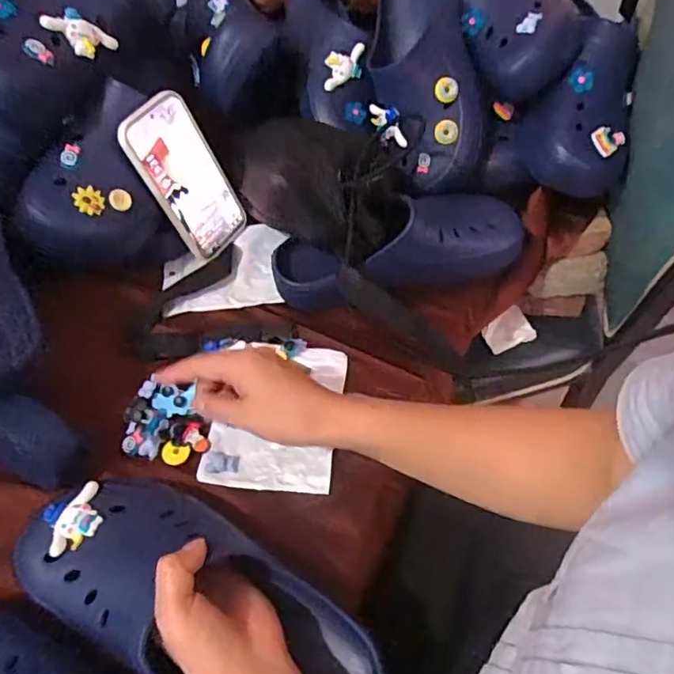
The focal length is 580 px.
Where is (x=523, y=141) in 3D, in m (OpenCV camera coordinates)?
(0.209, -0.218, 0.648)

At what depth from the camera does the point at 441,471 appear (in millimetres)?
441

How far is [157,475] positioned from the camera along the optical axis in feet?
1.701

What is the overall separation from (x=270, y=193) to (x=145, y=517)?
1.061ft

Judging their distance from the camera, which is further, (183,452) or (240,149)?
(240,149)

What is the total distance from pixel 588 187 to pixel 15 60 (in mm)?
563

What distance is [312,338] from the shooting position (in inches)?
22.82

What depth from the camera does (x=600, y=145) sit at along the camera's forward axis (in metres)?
0.601

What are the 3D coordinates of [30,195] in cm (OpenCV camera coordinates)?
(-27.6, -12.7, 52.6)

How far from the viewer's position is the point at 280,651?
1.244 feet

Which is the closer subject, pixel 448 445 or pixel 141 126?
pixel 448 445

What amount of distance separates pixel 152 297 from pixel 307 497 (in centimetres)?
28.6

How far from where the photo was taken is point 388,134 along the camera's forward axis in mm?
636

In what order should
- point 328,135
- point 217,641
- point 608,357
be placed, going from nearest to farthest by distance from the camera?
point 217,641 → point 328,135 → point 608,357

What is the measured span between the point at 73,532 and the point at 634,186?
649 millimetres

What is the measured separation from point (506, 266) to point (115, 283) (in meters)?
0.413

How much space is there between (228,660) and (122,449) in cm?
23.8

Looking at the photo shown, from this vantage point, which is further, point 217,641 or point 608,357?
point 608,357

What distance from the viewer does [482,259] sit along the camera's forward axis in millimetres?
589

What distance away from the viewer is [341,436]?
1.434 feet

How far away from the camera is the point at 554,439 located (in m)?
0.431

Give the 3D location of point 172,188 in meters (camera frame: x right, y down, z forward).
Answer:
(-0.167, -0.151, 0.594)

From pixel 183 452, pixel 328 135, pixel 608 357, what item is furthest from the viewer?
pixel 608 357
